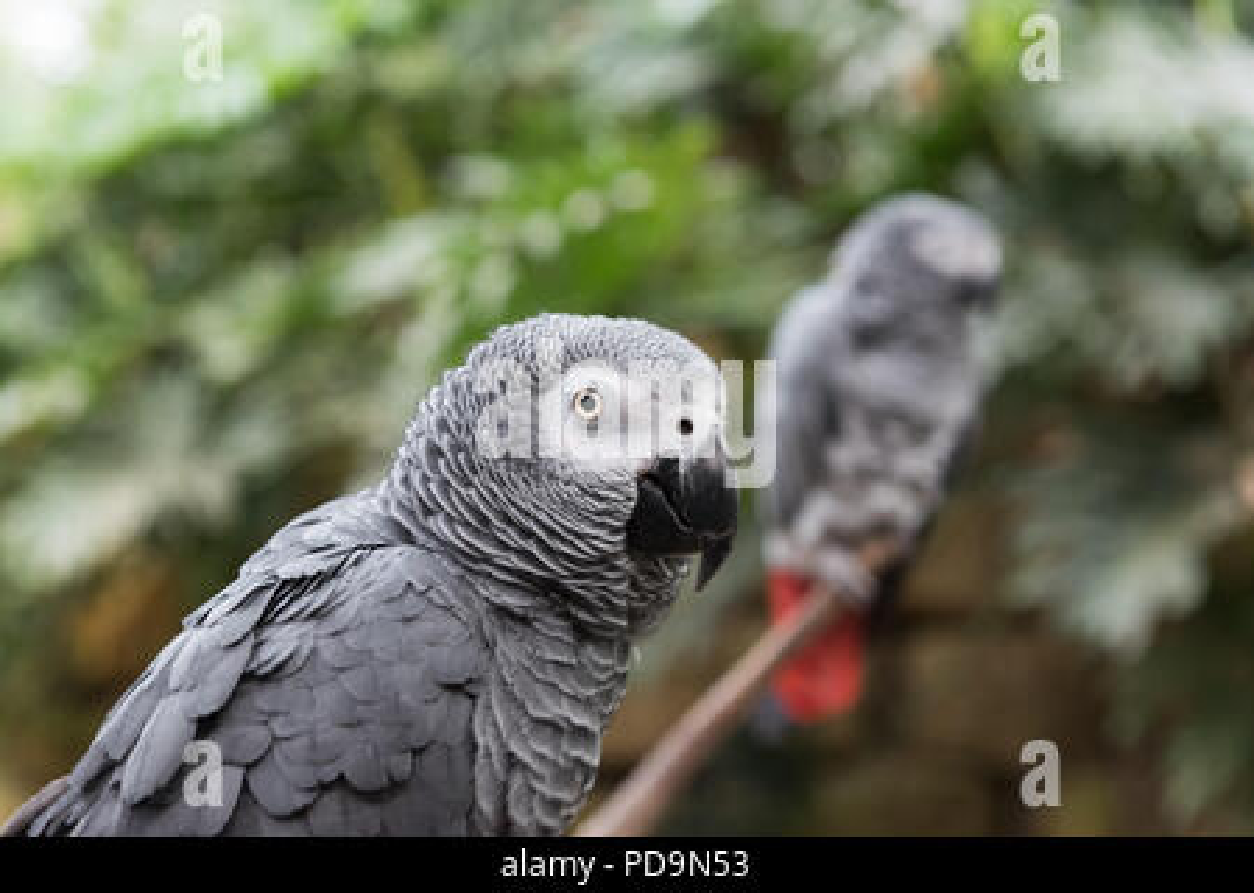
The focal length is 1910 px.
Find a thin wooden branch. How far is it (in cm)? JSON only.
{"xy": [713, 715], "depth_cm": 73.4}
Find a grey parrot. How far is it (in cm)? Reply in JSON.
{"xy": [872, 419], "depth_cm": 100.1}
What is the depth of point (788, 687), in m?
1.025
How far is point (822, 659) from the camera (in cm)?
103.0
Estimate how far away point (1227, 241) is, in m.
1.119
